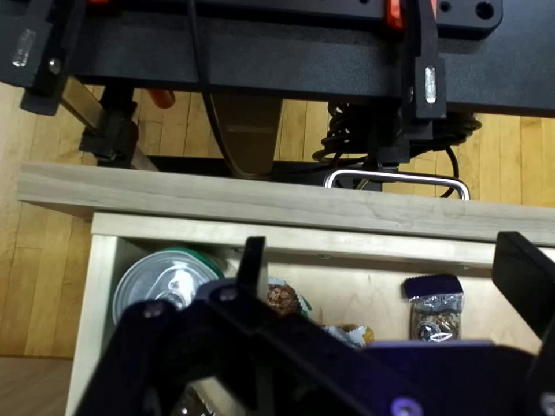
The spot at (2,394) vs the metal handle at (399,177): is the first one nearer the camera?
No.
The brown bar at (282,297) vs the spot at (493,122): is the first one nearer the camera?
Yes.
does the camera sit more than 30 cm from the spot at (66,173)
No.
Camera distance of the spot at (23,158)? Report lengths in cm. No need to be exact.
103 cm.
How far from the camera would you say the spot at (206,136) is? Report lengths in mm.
1053 mm.
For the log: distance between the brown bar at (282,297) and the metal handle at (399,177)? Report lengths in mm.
119 mm.
